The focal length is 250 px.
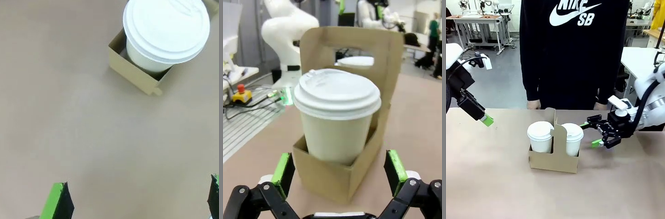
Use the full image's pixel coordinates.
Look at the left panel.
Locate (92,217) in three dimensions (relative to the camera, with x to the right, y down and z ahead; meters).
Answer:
(-0.031, 0.175, 0.376)

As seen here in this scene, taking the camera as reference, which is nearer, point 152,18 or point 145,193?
point 152,18

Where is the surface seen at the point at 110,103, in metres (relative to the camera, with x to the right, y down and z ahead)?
(0.001, -0.010, 0.399)

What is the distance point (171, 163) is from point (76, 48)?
250 mm

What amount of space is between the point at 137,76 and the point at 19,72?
8.30 inches

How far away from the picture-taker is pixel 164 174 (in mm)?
382

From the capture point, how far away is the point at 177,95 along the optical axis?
39.8 centimetres

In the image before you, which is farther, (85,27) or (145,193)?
(85,27)

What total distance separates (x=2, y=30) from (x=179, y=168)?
1.325 feet

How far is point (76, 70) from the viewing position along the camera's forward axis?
1.335ft

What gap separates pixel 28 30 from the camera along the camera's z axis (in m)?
0.42

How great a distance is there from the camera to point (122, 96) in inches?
15.74

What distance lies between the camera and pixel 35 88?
40.5 cm

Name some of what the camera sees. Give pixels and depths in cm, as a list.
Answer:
- carrier [137, 76]: 33.7 cm

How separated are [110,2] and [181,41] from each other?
260 mm

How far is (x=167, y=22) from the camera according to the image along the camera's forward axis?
8.31 inches

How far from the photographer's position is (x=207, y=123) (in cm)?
39.1
